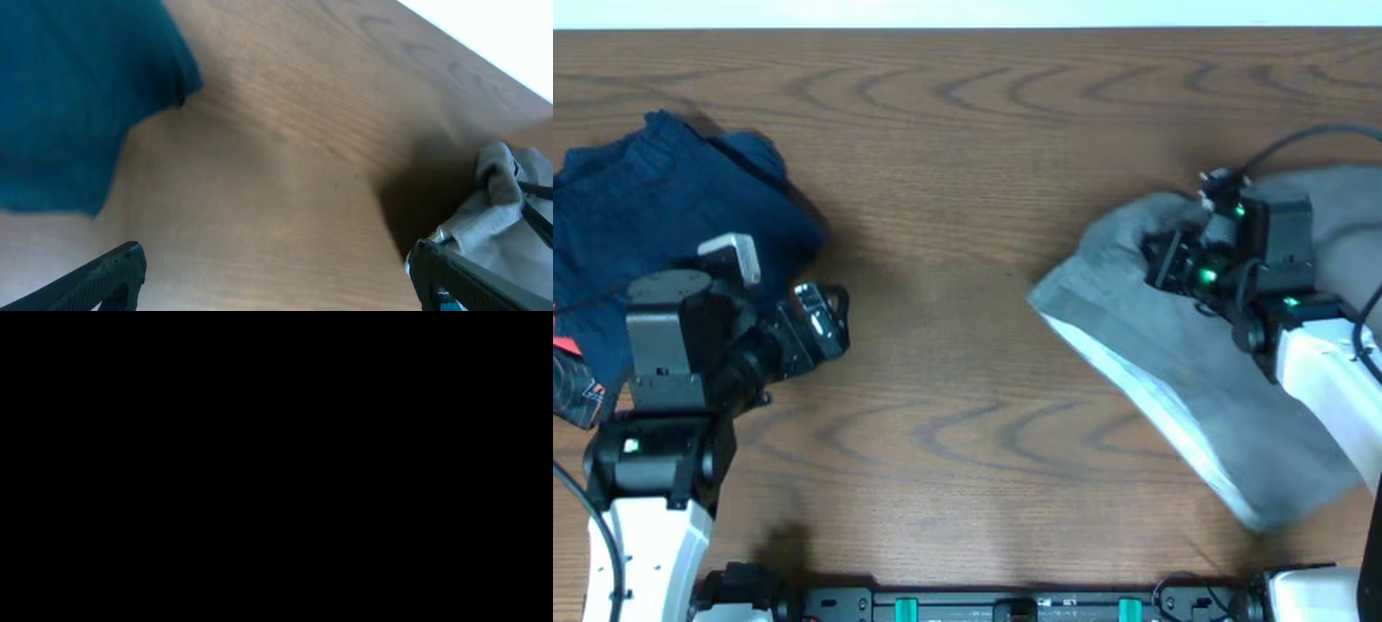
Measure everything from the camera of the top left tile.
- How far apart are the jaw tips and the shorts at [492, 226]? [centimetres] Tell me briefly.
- Something like 32 cm.
